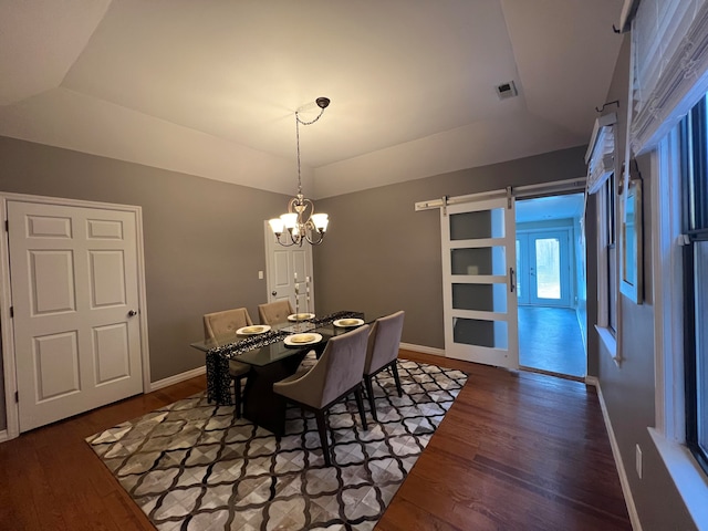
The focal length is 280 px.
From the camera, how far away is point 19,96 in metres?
2.01

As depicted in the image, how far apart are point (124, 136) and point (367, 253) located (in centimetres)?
318

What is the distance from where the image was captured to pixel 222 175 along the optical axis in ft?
11.8

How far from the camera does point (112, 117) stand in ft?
8.13

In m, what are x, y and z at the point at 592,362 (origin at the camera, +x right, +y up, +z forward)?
(2.46, -1.00, 2.85)

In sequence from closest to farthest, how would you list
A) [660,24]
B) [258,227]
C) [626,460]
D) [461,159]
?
[660,24] < [626,460] < [461,159] < [258,227]

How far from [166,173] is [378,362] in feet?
10.3

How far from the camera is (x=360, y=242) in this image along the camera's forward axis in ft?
14.7

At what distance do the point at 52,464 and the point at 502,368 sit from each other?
163 inches

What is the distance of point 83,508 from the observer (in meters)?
1.59

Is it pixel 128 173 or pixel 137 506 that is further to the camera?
pixel 128 173

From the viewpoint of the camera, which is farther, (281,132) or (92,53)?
(281,132)

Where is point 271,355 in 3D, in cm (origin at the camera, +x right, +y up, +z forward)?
(-61, -67, 204)

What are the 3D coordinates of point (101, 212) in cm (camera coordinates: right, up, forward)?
(-250, 52, 273)

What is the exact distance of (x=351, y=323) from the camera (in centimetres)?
281

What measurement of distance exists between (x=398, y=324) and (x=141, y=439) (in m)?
2.29

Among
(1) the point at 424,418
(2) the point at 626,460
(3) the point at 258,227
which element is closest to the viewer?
(2) the point at 626,460

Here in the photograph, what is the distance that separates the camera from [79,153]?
2590 mm

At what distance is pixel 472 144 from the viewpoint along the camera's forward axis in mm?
3211

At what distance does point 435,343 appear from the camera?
3.86m

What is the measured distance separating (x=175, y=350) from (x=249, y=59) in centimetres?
308

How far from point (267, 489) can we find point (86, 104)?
10.7 feet
